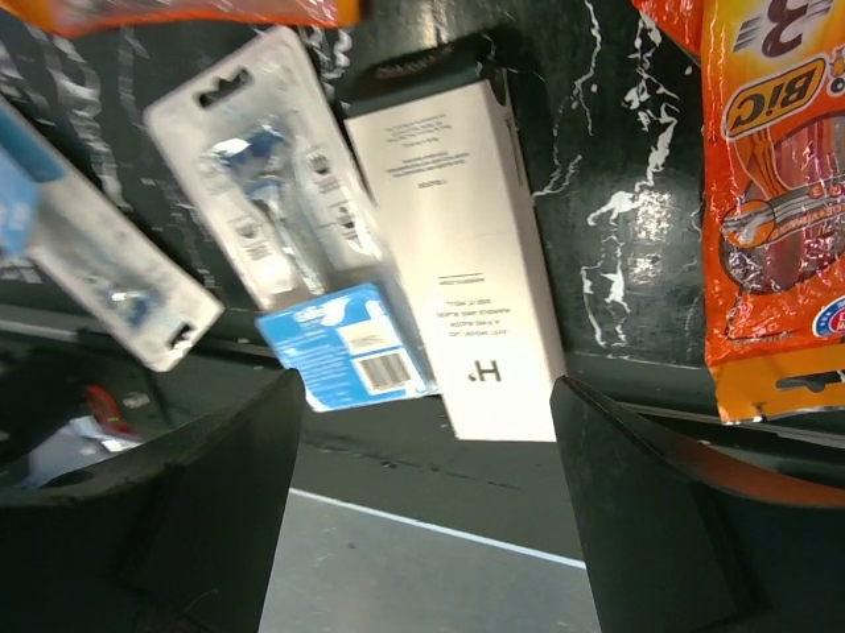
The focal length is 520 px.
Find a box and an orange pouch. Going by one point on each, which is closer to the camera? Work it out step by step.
Box: at (429, 125), depth ≈ 18.5 cm
Orange pouch: at (773, 62), depth ≈ 15.0 cm
Depths: 15.0 < 18.5
Closer: orange pouch
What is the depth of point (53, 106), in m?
0.287
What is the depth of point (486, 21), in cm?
19.3
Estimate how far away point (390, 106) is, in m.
0.186
